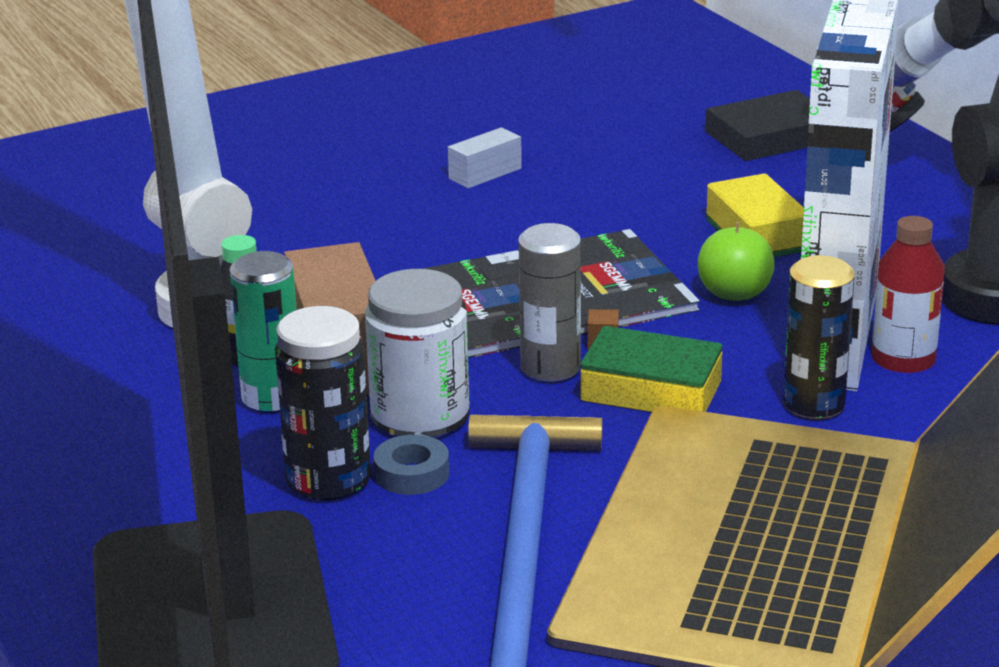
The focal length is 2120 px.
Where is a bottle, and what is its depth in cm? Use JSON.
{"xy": [908, 300], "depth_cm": 183.3}
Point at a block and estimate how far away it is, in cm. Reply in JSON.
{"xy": [485, 157], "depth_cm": 221.3}
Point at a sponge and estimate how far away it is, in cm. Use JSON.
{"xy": [650, 370], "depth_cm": 180.5}
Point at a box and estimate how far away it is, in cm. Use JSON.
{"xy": [762, 125], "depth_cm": 226.9}
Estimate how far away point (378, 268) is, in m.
2.06
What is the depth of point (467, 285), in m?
2.00
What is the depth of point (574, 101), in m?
2.41
